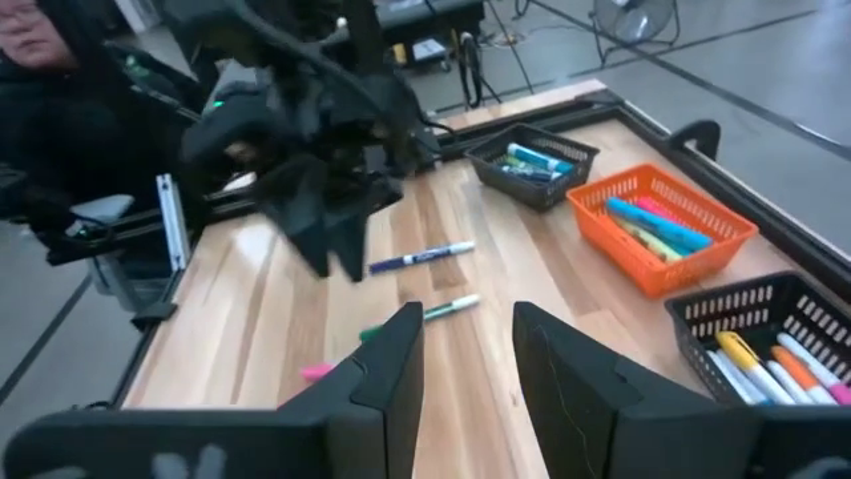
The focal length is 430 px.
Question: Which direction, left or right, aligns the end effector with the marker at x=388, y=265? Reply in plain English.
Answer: Pretty sure it's left.

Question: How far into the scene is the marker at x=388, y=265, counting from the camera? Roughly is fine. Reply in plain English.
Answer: Looks like 0.54 metres.

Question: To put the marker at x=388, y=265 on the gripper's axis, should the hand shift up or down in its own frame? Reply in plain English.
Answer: The gripper should go down.

